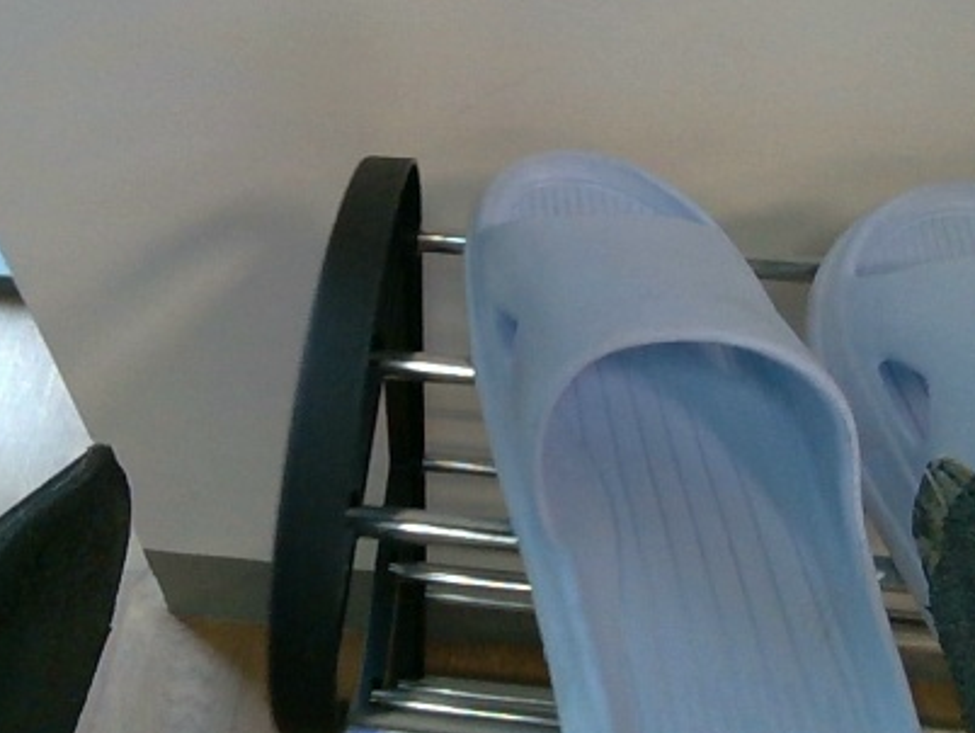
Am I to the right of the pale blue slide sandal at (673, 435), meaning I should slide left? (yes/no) no
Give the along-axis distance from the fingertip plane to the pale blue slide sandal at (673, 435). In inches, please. 5.7 in
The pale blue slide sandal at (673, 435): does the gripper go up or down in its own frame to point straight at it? down
